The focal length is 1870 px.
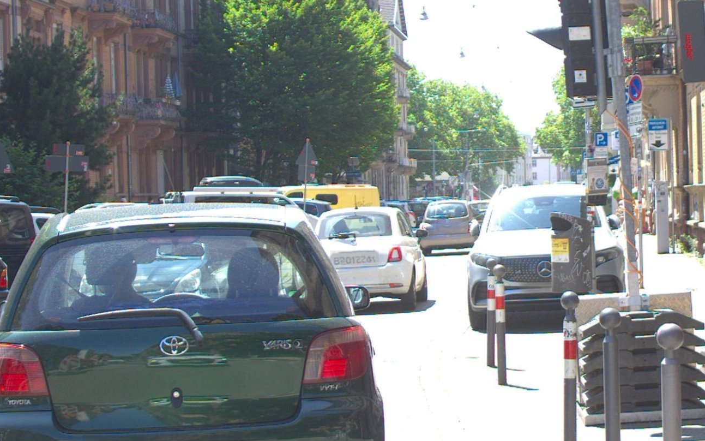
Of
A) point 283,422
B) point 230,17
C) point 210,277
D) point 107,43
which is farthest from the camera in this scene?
point 230,17

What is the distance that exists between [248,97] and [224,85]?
138 cm

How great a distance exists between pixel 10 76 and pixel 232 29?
1111 inches

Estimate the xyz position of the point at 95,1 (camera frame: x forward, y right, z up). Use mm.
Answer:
(68018, -9313, 7885)

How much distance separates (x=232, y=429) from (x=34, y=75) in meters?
45.5

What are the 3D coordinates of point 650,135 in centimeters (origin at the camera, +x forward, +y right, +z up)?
(4687, 751, 214)

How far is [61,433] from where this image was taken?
6935 mm

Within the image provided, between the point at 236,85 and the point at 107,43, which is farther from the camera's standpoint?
the point at 236,85

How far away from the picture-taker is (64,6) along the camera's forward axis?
2601 inches

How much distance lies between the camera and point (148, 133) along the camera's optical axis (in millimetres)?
77345

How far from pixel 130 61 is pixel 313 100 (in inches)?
311

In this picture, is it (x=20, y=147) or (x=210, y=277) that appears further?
(x=20, y=147)

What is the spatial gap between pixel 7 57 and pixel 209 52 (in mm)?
27547

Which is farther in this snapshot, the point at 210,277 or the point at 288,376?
the point at 210,277

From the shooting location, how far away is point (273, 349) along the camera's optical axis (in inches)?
276

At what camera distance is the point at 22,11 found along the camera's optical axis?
2445 inches

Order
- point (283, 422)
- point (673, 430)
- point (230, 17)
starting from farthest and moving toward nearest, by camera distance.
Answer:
point (230, 17) > point (673, 430) > point (283, 422)

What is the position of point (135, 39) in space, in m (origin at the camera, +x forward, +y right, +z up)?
(74.62, -8.63, 7.15)

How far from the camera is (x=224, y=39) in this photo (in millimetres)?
78944

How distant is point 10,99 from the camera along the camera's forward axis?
174 ft

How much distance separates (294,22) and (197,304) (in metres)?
72.3

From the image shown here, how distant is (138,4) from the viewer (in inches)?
3153

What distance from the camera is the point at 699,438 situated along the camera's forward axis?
11.0 meters
